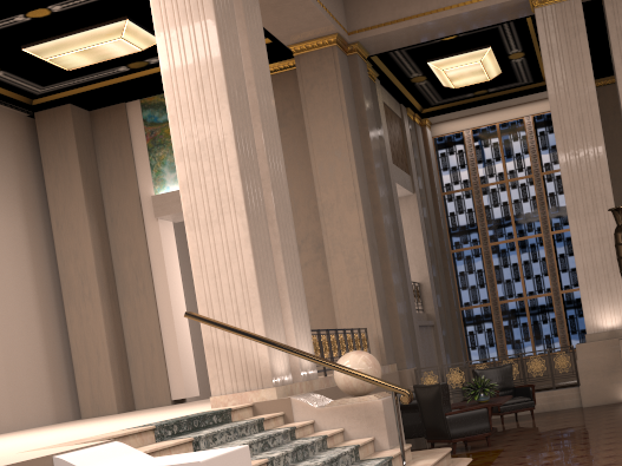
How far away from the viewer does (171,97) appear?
11.2 meters

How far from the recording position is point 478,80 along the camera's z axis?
21.1 meters

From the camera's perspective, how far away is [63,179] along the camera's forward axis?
18.0 meters

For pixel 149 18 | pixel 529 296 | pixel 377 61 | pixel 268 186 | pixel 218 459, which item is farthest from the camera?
pixel 529 296

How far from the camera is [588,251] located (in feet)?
53.1

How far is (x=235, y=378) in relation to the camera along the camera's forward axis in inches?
425

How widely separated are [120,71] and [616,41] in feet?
25.5

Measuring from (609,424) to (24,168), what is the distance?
10.6 m

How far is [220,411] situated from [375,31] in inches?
359

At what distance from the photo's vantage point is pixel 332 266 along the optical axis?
54.3 ft

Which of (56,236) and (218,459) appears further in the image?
(56,236)

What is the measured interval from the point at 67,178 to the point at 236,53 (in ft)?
23.7

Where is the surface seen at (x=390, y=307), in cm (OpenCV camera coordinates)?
(129, 121, 1696)

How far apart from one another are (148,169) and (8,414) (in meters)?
5.03

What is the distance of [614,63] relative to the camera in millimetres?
16339

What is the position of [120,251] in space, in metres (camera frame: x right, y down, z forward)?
(-3.36, 0.34, 18.36)

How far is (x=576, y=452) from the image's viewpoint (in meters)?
10.2

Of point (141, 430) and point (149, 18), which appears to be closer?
point (141, 430)

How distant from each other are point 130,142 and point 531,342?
1037 centimetres

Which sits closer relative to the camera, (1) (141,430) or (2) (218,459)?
(2) (218,459)

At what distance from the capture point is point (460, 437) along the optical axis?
11774mm

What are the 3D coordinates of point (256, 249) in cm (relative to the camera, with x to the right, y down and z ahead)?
(-57, 18, 1103)

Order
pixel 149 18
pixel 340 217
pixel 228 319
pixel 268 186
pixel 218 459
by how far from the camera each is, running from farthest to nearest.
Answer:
pixel 340 217, pixel 149 18, pixel 268 186, pixel 228 319, pixel 218 459
